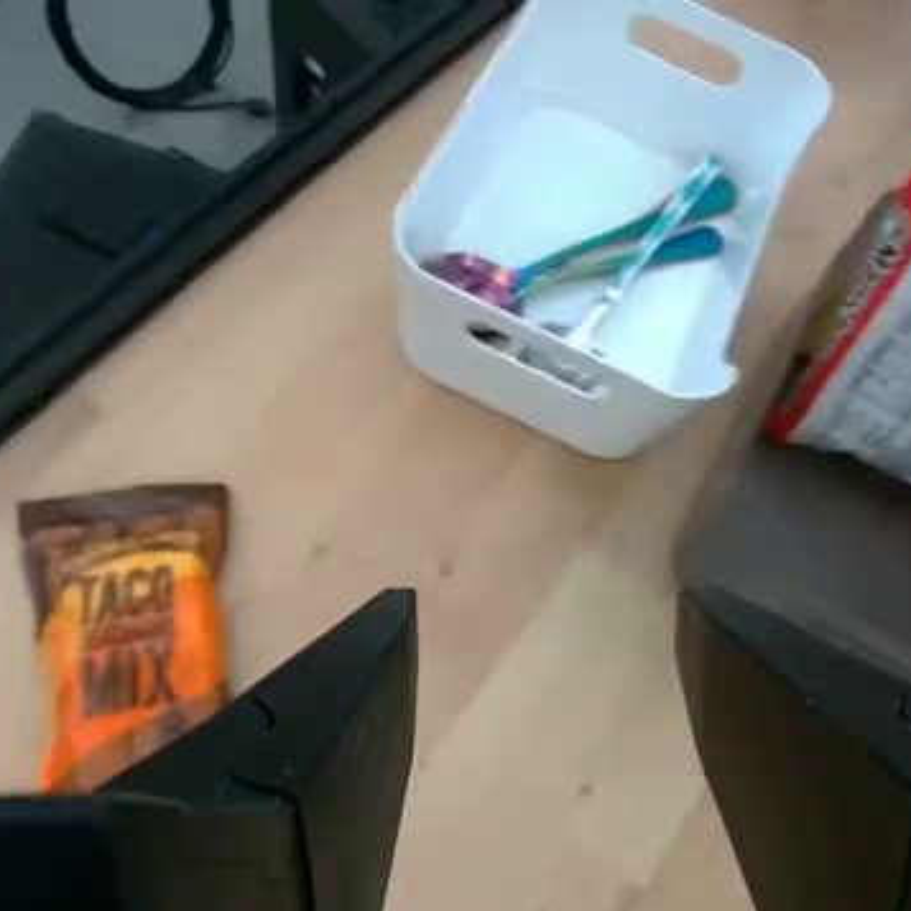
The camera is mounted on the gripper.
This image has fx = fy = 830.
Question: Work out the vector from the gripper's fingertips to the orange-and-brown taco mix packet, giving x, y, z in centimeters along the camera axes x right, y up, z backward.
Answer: (-12.8, -3.6, -17.8)

